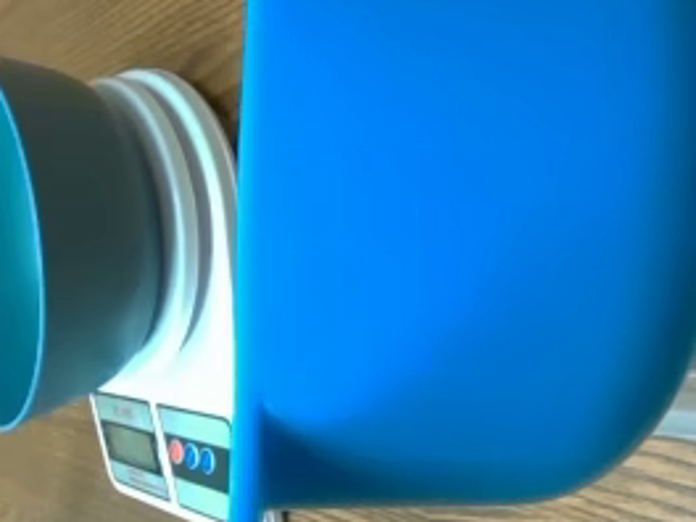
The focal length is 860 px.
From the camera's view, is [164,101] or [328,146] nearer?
[328,146]

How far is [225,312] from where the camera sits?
1.194 feet

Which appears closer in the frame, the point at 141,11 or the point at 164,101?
the point at 164,101

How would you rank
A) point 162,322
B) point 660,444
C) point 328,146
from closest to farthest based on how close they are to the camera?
point 328,146
point 660,444
point 162,322

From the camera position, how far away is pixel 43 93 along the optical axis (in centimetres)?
32.9

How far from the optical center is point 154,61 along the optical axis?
1.417ft

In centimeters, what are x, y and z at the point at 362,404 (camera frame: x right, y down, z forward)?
(0.1, 1.2, 7.4)

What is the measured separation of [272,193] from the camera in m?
0.073

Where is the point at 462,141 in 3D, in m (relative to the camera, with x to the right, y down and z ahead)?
(0.009, -0.010, 0.075)

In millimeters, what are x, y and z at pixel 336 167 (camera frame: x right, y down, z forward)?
(-1, -8, 74)

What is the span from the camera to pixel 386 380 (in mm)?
74

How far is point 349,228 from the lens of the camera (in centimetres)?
7.3

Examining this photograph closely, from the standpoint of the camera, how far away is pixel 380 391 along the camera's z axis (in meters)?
0.074

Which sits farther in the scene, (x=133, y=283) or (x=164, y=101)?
(x=164, y=101)

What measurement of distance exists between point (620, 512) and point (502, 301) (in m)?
0.201

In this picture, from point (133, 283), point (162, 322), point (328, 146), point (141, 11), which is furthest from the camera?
point (141, 11)

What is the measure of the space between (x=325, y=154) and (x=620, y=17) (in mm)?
28

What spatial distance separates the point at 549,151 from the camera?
0.251ft

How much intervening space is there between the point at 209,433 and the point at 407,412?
32.2 centimetres

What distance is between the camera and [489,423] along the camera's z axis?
7.7 centimetres

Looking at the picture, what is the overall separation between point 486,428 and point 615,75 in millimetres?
32

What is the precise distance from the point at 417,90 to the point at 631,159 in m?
0.019

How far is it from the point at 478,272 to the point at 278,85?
23 millimetres
